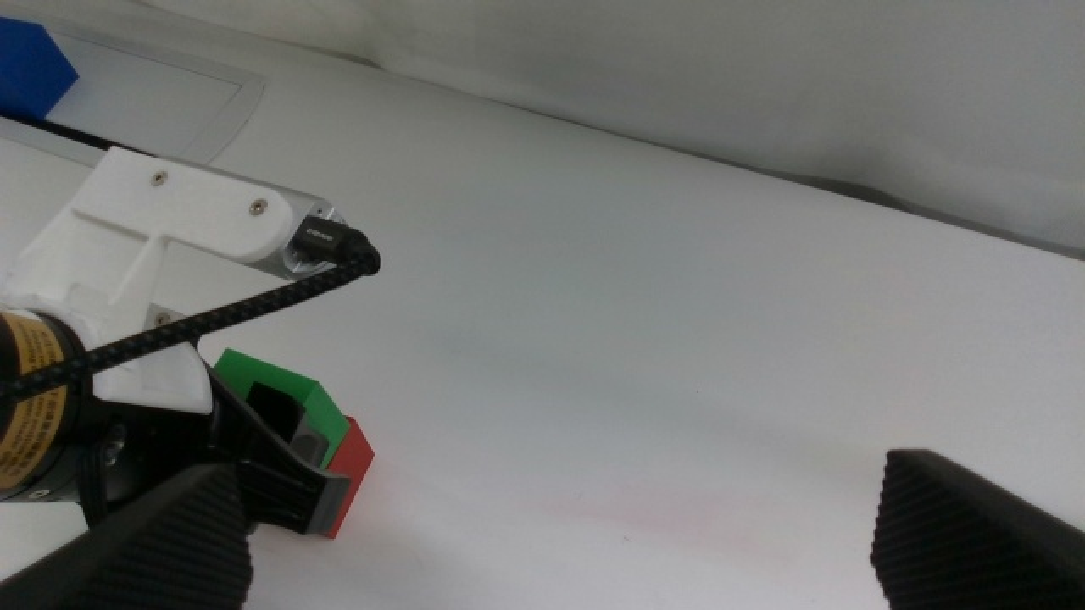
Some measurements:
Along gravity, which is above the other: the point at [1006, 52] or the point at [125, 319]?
point at [125, 319]
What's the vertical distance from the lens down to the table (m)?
0.41
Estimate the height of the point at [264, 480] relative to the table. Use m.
0.16
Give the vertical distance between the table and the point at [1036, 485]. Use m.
0.00
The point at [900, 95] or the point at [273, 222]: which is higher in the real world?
point at [273, 222]
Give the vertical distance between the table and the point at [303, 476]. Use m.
0.15
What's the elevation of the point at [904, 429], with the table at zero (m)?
0.00
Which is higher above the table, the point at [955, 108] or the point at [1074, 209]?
point at [955, 108]
